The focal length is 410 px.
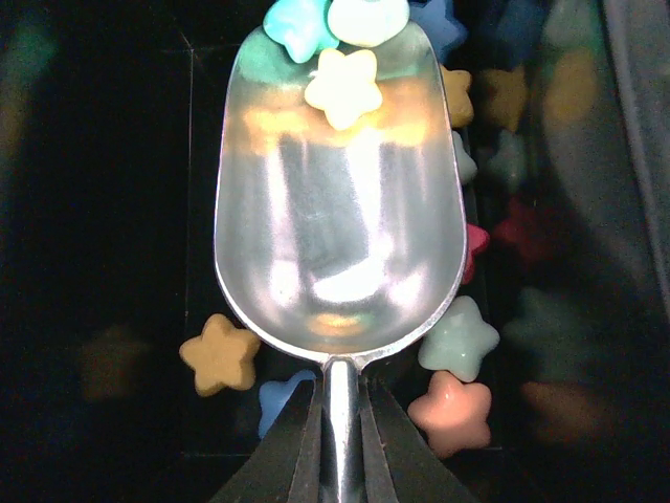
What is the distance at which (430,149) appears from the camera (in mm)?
111

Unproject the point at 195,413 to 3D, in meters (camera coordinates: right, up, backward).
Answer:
(-0.051, -0.056, -0.145)

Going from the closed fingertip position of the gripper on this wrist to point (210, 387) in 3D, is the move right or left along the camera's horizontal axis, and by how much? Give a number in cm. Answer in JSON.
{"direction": "left", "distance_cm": 4.3}

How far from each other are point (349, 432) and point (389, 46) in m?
0.107

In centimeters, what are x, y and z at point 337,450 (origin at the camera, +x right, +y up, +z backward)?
(0.0, -3.6, -7.5)

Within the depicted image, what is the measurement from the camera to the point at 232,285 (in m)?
0.104

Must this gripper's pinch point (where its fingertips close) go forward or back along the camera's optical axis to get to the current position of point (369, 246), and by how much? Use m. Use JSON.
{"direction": "forward", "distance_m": 0.017}

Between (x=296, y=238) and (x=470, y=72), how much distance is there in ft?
0.309

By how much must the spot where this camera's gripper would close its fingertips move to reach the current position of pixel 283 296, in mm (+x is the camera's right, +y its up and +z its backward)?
(-15, 24, -14)

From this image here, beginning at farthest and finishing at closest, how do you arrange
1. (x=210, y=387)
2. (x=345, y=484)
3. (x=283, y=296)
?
(x=210, y=387) → (x=283, y=296) → (x=345, y=484)

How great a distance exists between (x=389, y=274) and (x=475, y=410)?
5.6cm

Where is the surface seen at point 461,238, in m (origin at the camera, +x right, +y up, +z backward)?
(0.030, 0.004, -0.100)

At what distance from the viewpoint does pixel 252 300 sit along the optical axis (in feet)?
0.344

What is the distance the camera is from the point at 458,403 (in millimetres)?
127

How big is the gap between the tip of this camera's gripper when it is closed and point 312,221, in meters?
0.050

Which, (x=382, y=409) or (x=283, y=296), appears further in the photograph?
(x=283, y=296)

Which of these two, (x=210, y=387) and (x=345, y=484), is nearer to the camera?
(x=345, y=484)

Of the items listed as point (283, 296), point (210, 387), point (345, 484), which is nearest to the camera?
point (345, 484)

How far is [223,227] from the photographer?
0.110 meters

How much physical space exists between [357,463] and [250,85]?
106 millimetres

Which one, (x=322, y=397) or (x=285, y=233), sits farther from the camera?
(x=285, y=233)

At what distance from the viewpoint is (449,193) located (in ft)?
0.342

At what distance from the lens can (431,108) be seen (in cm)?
11.2

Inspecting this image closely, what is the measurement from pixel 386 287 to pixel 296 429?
4.7 centimetres

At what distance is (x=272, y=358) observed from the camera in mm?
144

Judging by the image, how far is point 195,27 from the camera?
0.164 metres

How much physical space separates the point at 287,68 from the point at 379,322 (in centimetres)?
8.3
